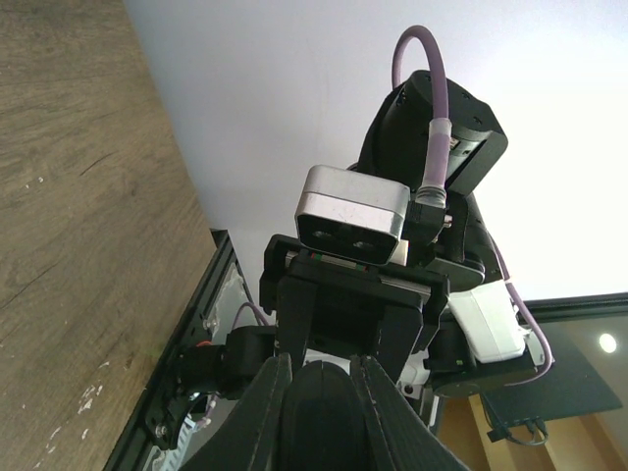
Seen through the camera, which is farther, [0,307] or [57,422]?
[57,422]

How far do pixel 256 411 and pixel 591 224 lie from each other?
2.873 feet

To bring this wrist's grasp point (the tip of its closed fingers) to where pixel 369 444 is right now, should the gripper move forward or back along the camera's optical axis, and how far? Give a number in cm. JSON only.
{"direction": "back", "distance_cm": 3.8}

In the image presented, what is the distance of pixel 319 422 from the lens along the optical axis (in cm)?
6.4

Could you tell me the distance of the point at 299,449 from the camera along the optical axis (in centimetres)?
5.8

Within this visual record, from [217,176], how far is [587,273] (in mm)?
791

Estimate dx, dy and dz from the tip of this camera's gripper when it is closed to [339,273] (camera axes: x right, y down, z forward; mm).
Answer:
(10, -17, 105)

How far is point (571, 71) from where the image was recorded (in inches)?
23.51

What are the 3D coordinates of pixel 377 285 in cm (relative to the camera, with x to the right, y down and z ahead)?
(3.0, 2.4, 19.7)

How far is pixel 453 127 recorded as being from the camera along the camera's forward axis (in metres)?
0.20

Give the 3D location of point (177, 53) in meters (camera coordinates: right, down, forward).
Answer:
(-0.224, -0.294, 0.605)

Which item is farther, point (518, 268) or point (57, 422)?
point (518, 268)

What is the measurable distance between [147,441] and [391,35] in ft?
2.13

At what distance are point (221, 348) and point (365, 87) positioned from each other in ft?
1.52

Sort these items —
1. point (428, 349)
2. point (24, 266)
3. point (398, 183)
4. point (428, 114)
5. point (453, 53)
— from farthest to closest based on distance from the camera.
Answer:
point (453, 53) > point (428, 349) > point (24, 266) > point (428, 114) > point (398, 183)

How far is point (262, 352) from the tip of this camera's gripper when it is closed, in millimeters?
418

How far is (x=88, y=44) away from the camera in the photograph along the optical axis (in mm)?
444

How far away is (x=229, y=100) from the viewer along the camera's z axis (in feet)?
2.11

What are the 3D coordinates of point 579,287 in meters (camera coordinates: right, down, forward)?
(0.572, 0.107, 0.832)

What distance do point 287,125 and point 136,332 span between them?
405mm

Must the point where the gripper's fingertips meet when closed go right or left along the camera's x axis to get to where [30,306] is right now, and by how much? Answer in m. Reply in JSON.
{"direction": "left", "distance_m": 0.249}

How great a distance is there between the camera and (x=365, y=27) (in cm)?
57.9

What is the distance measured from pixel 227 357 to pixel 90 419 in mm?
166

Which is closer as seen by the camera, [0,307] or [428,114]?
[428,114]

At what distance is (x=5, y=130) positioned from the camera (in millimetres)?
328

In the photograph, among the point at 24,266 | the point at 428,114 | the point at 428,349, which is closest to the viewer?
the point at 428,114

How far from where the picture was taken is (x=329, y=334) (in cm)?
22.4
